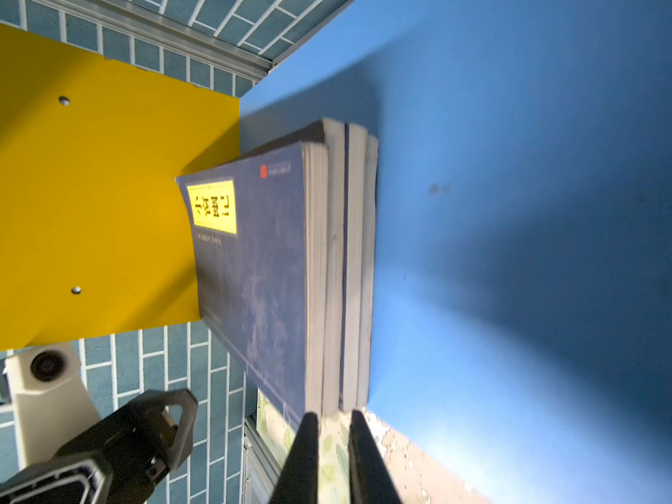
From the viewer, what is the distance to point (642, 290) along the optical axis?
2.96 inches

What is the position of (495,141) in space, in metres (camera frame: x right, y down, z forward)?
(0.055, -0.036, 0.102)

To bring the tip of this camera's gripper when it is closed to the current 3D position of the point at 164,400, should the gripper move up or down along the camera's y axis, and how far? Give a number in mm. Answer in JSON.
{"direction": "down", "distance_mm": 50}

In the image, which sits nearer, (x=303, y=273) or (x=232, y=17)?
(x=303, y=273)

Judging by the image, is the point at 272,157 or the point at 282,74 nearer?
the point at 272,157

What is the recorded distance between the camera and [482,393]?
106 mm

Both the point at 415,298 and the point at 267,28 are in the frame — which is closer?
the point at 415,298

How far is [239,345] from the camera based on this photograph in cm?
19.1

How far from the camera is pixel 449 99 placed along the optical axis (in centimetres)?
11.5

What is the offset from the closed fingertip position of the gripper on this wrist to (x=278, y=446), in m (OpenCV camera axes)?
(-0.109, 0.298, 0.442)

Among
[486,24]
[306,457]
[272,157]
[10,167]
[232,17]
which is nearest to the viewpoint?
[306,457]

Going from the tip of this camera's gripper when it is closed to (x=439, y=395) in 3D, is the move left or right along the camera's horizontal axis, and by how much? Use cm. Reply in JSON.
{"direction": "right", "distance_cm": 4.7}

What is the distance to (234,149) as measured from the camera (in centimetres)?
27.8

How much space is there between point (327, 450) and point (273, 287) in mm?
84

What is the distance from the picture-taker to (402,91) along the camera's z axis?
0.131 meters

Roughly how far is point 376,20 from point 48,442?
12.55 inches

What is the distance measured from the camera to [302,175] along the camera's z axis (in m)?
0.117

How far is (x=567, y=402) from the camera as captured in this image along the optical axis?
8.7 centimetres

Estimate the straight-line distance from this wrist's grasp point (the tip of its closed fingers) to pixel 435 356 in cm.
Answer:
5.6

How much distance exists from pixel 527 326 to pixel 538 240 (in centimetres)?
2.7

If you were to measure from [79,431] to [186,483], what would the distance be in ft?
1.798

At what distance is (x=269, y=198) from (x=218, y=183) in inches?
2.83

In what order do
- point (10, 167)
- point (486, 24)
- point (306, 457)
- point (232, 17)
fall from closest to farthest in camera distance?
point (306, 457), point (486, 24), point (10, 167), point (232, 17)

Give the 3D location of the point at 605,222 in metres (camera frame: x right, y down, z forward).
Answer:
(0.074, -0.008, 0.081)

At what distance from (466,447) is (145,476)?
0.795ft

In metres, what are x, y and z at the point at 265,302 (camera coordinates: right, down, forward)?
(-0.038, 0.026, 0.153)

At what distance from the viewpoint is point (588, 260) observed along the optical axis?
0.273 feet
